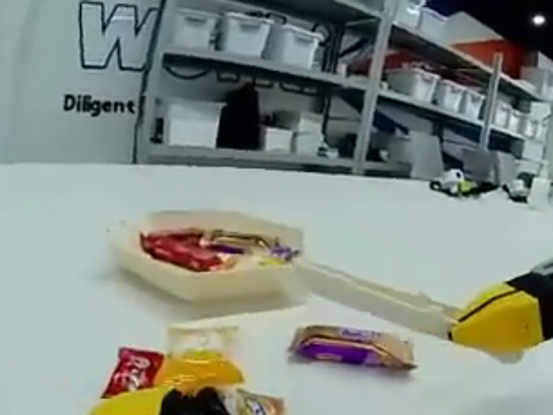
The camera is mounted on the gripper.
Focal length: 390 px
From where the picture was taken, the surface at (267, 290) is about 0.33 metres away.
The camera depth at the surface at (292, 55) is 2.27 metres.
In this image, the depth of the surface at (298, 191) is roughly 0.90 metres.
The range from the camera to the tray seen at (198, 263) is 0.36 metres.
